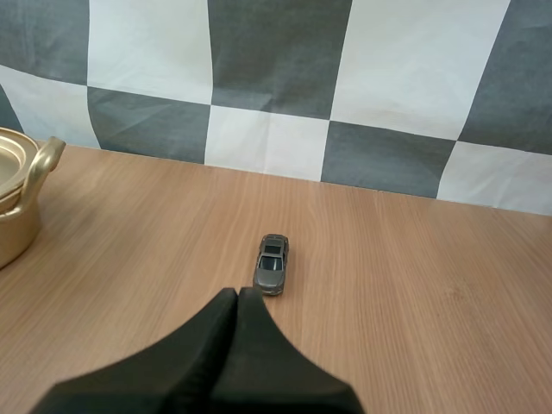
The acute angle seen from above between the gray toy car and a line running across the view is 84°.
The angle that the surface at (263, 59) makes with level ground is 85°.
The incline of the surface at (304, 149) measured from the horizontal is 68°.
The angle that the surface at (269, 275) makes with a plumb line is 76°.
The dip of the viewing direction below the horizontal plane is 35°.
